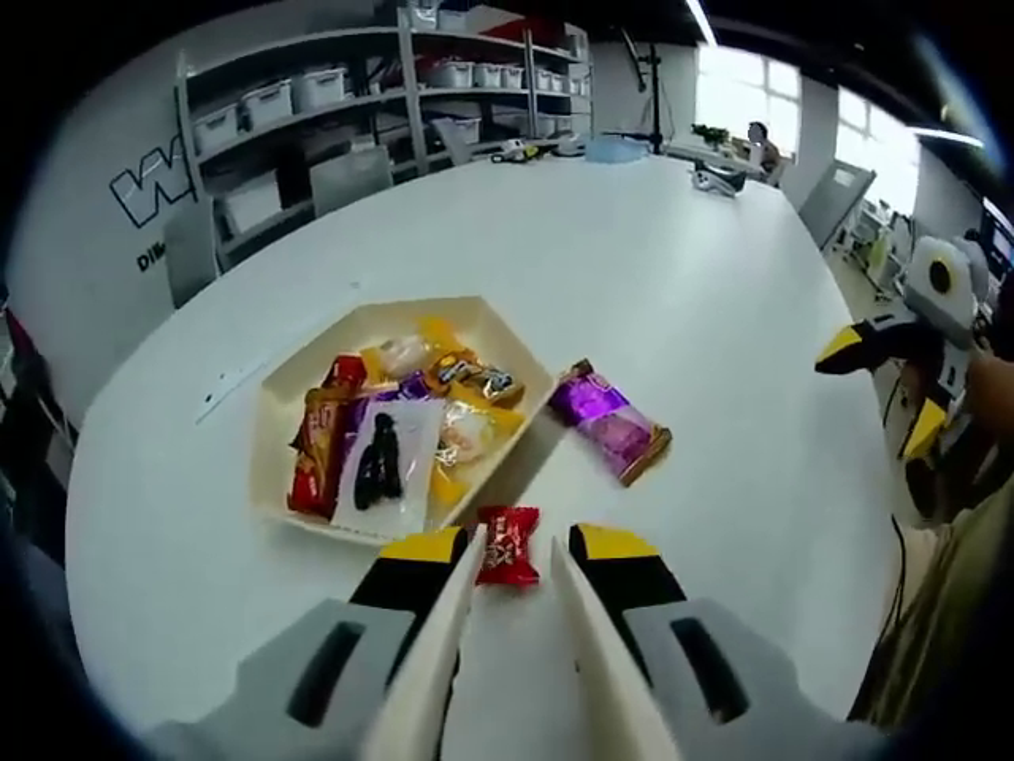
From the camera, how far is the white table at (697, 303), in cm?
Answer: Around 30 centimeters.
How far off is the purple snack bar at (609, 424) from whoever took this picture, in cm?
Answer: The camera is 18 centimeters from the purple snack bar at (609, 424).
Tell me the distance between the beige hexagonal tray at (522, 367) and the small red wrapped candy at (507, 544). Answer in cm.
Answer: Roughly 11 centimeters.
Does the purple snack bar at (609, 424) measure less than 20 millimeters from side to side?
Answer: No
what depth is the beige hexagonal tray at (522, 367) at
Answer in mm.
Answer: 213 millimeters.
